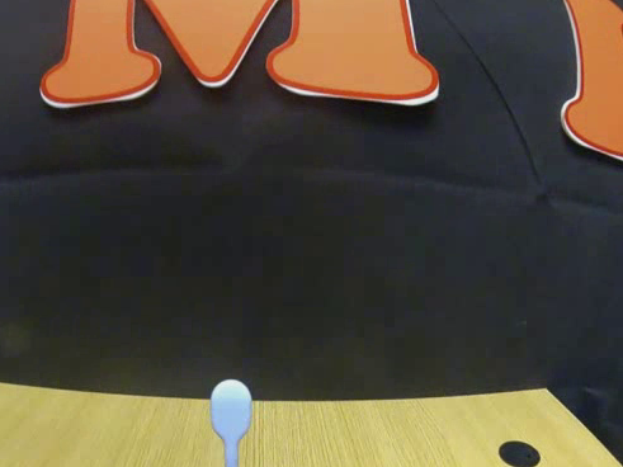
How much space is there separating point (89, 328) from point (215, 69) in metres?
0.334

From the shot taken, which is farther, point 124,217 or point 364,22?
point 124,217

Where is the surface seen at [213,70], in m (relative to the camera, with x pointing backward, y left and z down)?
(-0.327, 0.075, -0.167)

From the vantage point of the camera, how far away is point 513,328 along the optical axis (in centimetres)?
43.3

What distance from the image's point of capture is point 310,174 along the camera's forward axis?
14.40 inches

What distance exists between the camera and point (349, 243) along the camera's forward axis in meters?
0.388

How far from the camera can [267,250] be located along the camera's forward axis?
1.258 feet

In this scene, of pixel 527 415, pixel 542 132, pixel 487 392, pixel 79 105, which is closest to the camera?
pixel 79 105

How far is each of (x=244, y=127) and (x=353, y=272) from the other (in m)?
0.185

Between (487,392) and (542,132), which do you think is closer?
(542,132)

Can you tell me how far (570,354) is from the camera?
1.488 feet

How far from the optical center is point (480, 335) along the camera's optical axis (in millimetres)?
431

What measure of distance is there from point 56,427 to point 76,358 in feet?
0.326

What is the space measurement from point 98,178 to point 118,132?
54mm

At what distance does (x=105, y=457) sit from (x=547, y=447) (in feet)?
1.598

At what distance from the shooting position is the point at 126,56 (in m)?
0.314

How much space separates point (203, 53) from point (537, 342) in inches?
19.96

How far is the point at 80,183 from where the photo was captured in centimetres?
34.4

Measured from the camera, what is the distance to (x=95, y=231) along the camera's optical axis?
0.360 m

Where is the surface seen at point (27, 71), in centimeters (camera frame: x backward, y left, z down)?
(-30.2, 25.8, -20.4)

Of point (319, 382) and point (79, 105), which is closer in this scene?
point (79, 105)

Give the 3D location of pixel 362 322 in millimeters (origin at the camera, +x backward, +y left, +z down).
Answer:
(-414, -55, 103)

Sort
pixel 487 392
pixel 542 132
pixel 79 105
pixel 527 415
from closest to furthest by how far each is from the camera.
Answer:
1. pixel 79 105
2. pixel 542 132
3. pixel 527 415
4. pixel 487 392
